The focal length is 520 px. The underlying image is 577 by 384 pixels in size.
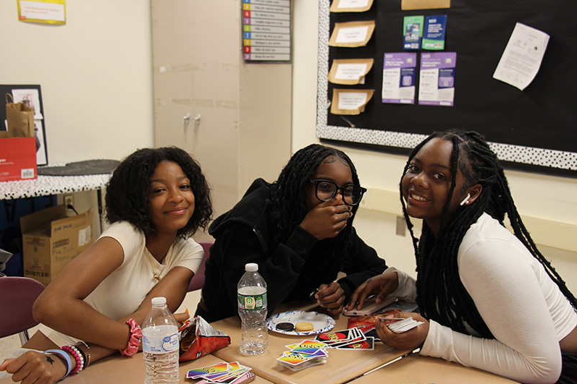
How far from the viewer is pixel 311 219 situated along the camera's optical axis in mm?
1653

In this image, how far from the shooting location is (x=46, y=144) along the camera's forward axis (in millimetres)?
3926

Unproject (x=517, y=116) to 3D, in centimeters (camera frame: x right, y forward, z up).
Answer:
(123, 277, 41)

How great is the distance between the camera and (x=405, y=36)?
320cm

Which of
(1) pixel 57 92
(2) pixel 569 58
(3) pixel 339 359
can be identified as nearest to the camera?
(3) pixel 339 359

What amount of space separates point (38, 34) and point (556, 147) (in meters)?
3.55

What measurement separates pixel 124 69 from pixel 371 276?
315 cm

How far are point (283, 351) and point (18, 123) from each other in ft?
8.21

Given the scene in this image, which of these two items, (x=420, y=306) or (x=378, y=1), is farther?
(x=378, y=1)

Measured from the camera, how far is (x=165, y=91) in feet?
14.0

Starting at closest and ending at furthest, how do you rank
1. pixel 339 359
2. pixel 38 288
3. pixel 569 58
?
1. pixel 339 359
2. pixel 38 288
3. pixel 569 58

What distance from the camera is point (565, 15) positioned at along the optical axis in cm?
256

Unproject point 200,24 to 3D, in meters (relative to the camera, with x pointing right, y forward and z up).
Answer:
(-0.66, 3.87, 1.26)

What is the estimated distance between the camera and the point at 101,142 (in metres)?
4.20

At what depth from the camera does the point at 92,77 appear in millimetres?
4108

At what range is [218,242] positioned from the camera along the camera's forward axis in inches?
67.1

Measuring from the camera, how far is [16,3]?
3.68 m

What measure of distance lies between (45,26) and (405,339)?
3.63m

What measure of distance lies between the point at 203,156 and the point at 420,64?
1768mm

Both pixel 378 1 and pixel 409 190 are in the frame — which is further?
pixel 378 1

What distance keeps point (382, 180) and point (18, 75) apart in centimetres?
273

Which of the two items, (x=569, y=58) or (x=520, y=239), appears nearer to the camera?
(x=520, y=239)

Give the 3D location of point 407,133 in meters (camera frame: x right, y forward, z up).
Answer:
(0.75, 3.27, 0.37)
